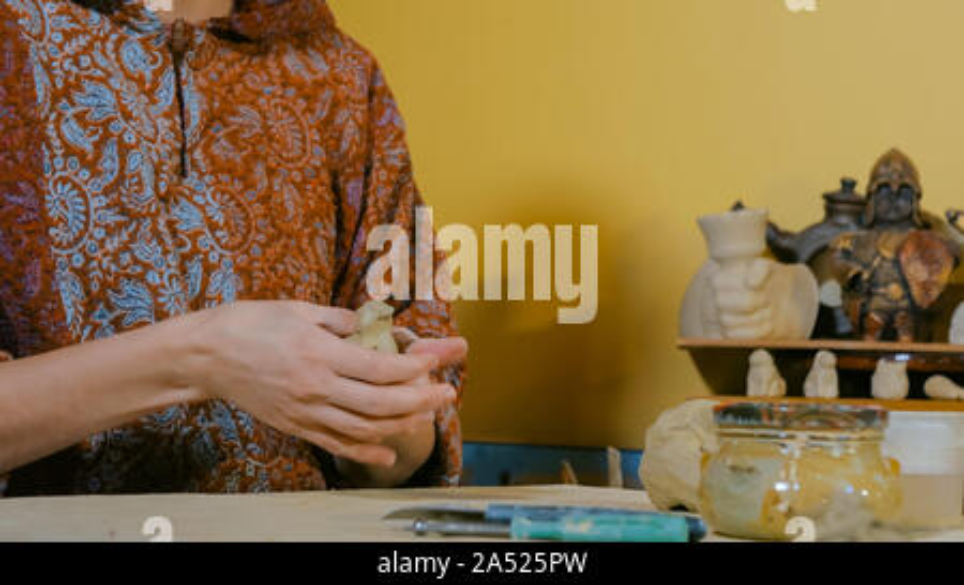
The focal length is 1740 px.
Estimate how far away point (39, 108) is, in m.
1.193
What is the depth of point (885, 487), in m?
0.858
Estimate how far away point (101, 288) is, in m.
1.190
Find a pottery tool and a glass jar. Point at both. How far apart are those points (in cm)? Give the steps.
Pottery tool: pixel (553, 521), depth ≈ 82.8 cm
Glass jar: pixel (797, 470), depth ≈ 84.9 cm
Gap in the image plane ≈ 12.2 cm
Depth gap = 84.9 - 82.8 = 2.1 cm
Total distance = sqrt(gap in the image plane^2 + depth gap^2) = sqrt(12.2^2 + 2.1^2) = 12.4 cm
